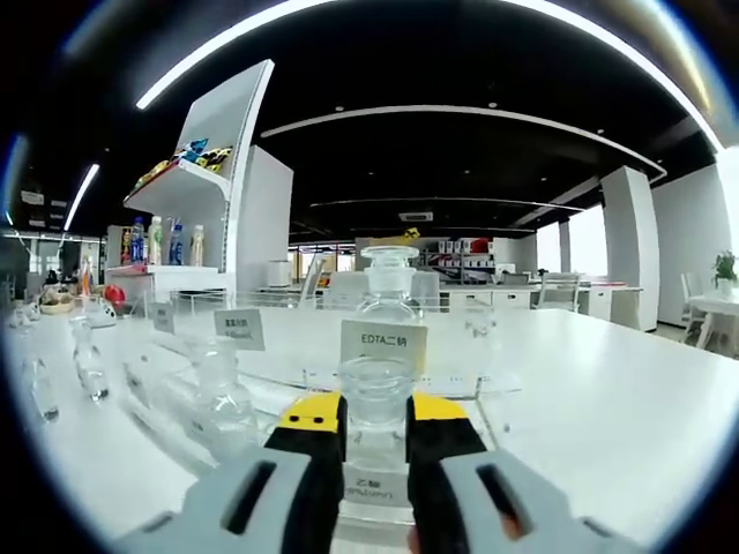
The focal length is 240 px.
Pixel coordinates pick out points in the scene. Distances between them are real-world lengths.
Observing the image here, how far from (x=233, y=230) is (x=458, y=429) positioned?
1059 mm

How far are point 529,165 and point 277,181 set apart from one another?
12.786ft

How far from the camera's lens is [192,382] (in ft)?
0.42

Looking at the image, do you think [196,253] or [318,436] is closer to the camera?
[318,436]

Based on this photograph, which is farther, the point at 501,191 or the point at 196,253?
the point at 501,191

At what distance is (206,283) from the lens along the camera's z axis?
0.74m

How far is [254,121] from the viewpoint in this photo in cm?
89.0

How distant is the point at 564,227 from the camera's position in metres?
4.25

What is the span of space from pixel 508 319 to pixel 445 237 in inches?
226.30

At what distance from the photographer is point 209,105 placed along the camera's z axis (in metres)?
0.92

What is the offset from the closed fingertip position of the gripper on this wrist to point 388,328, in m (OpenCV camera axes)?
(-0.006, -0.026, 0.011)

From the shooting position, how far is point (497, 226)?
17.858ft

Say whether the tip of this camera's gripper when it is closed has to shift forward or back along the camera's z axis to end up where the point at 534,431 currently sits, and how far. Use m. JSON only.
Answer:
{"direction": "forward", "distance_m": 0.027}

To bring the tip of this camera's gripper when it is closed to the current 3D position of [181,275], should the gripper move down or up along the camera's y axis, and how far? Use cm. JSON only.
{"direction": "up", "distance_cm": 6.4}

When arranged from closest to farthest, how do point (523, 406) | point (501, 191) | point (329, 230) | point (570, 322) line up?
1. point (523, 406)
2. point (570, 322)
3. point (501, 191)
4. point (329, 230)

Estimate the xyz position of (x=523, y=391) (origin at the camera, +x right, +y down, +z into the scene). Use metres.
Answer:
(0.175, 0.138, 0.234)

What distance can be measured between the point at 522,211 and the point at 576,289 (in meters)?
3.82

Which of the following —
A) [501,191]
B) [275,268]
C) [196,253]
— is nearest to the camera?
[196,253]

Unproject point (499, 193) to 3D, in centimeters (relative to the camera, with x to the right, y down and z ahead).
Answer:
(242.0, -170.0, 427.3)

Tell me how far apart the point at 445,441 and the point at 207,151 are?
1167 mm

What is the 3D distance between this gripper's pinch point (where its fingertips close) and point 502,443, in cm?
12.5

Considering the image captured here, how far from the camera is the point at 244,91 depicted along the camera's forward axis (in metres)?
0.85

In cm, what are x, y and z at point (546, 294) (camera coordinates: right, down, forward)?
(159.6, 16.1, 192.4)

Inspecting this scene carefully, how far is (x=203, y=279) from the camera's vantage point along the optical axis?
731mm

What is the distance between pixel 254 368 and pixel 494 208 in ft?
18.79

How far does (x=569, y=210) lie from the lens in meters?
3.91

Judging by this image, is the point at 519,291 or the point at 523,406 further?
the point at 519,291
